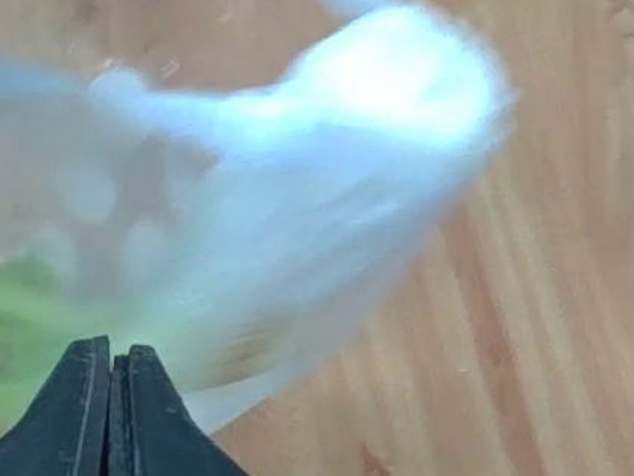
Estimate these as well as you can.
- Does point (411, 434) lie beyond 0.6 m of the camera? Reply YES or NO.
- NO
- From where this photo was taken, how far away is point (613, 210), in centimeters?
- 48.7 cm
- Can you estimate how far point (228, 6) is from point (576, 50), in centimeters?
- 16.9 cm
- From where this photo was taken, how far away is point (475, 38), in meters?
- 0.507 m
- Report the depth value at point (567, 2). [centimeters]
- 51.9 cm
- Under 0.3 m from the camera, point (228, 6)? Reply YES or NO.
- NO
